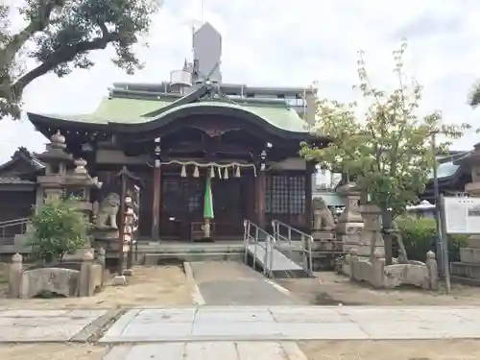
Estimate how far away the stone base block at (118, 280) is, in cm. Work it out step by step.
Edges: (111, 280), (126, 280)
True span: about 36.2 cm
Span in pixels = 126 - 111 = 15 px
Focal length: about 470 px
Distance from the camera = focal length * true span / span in pixels = 470 * 36.2 / 15 = 1134.3 cm
